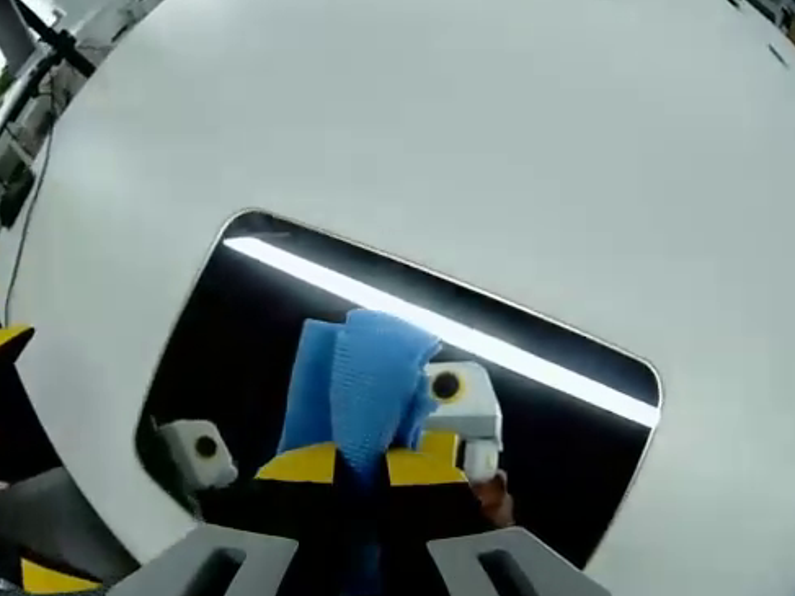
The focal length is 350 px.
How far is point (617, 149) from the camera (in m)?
0.135
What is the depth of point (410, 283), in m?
0.142
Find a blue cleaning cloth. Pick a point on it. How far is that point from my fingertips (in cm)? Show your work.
Where the fingertips would meet: at (376, 431), depth ≈ 12.8 cm
Blue cleaning cloth: at (359, 391), depth ≈ 10.4 cm
Ahead = object depth − fingertip depth = 10.4 − 12.8 = -2.4 cm
Right of the fingertips ≈ -0.8 cm
Down from the fingertips ≈ -2.4 cm
Distance = √(ahead² + right² + down²) = √((-2.4)² + (-0.8)² + (-2.4)²) = 3.5 cm
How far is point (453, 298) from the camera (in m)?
0.136
